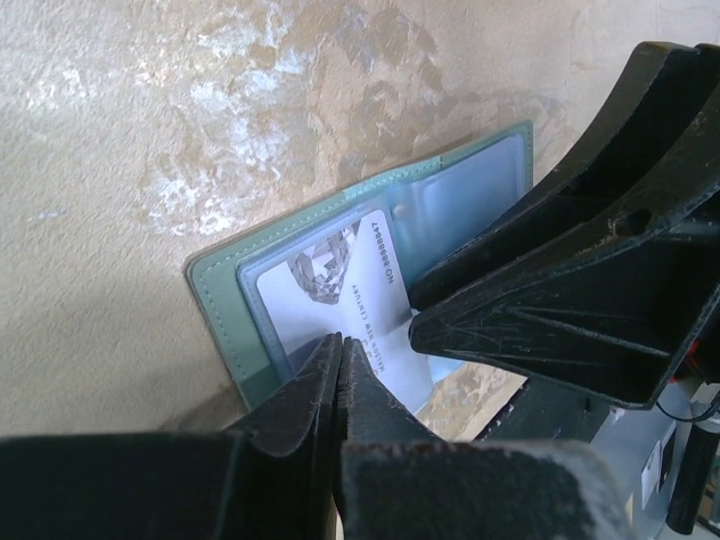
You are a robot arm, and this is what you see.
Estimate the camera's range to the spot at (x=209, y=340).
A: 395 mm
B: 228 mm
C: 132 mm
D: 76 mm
C

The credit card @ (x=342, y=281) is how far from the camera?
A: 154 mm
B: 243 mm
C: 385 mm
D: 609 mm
A

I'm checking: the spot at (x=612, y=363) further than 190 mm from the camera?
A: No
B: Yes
A

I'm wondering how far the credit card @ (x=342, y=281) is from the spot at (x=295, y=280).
18 mm

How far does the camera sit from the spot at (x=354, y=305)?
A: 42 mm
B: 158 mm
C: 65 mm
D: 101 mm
B

